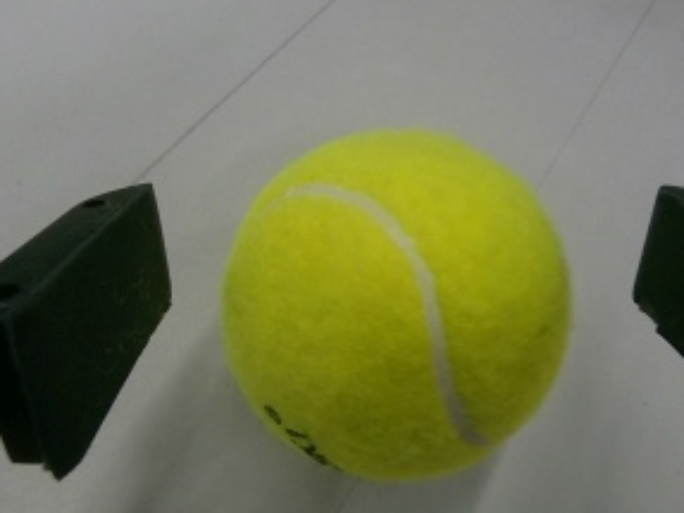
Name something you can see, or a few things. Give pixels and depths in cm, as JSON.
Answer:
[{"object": "ball", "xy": [396, 301], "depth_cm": 7.2}]

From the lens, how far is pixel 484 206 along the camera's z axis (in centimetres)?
7.8

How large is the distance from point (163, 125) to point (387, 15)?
0.085 metres

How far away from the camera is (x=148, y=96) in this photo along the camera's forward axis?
0.495 ft

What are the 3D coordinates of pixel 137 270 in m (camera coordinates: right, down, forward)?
(-0.033, 0.002, 0.085)

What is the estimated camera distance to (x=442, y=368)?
2.88 inches

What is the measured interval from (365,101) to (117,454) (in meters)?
0.117

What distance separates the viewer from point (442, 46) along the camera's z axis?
174 mm

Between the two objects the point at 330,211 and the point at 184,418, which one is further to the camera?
the point at 184,418

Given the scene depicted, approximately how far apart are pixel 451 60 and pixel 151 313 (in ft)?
0.435

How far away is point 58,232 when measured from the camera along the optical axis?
7.7 cm

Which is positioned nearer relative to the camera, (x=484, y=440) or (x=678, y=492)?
(x=484, y=440)

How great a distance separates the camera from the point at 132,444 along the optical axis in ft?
0.385

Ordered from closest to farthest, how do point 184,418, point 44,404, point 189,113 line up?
point 44,404, point 184,418, point 189,113

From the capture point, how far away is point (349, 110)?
0.159m

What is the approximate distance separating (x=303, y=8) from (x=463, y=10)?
57mm

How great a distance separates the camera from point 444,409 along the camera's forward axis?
0.075 m

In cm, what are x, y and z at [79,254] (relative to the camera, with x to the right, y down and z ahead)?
(-3.5, 0.0, 7.1)
